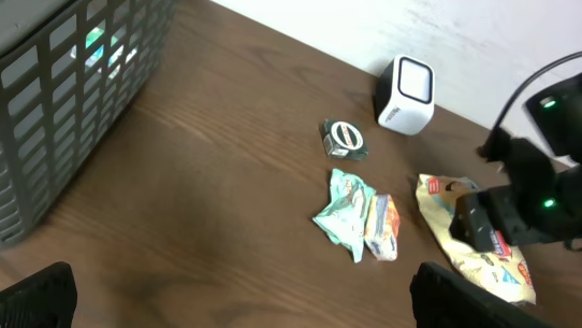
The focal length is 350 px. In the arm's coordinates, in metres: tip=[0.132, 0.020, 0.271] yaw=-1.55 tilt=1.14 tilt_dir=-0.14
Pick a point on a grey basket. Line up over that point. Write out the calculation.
Grey basket: pixel (19, 80)
Where the gripper would land: below the picture
Error right in the picture ≈ -0.101 m
Error up in the picture ≈ 0.109 m
Picture right, in the arm's axes = (cos(yaw), sin(yaw)) = (cos(-1.55), sin(-1.55)) = (0.021, -1.000)
Picture up, in the arm's axes = (-sin(yaw), cos(yaw)) = (1.000, 0.021)
Move = error right × picture right + error up × picture up = -0.101 × (0.021, -1.000) + 0.109 × (1.000, 0.021) = (0.107, 0.103) m
New position = tip + move = (0.132, 0.020) + (0.107, 0.103) = (0.239, 0.123) m
Length of the move = √(0.107² + 0.103²) = 0.149 m
Lined up already (within 0.02 m)? 0.149 ≥ 0.02, so no
